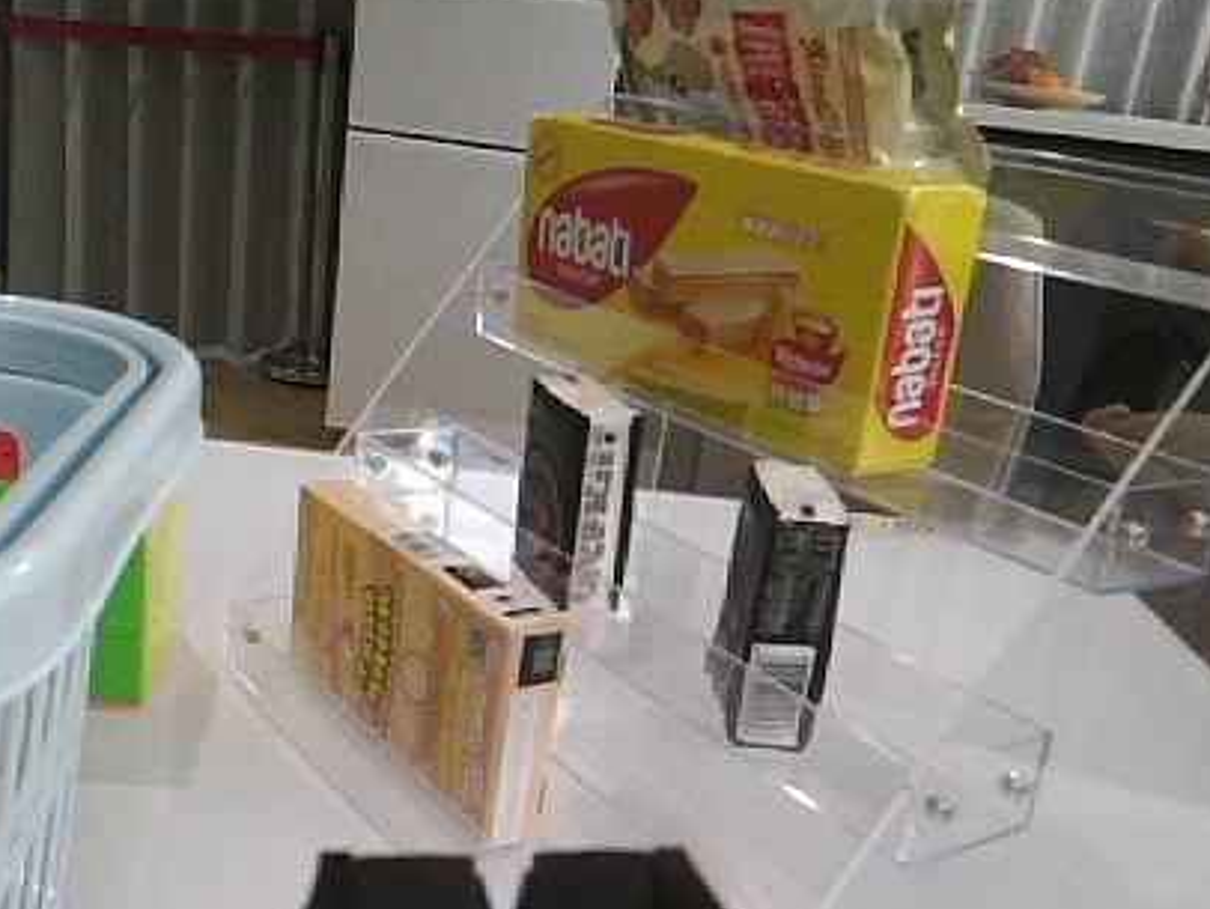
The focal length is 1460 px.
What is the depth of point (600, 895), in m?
0.108
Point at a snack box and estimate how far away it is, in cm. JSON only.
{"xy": [767, 287], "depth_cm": 48.1}
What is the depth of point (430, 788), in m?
0.523
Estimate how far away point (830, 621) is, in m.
0.420
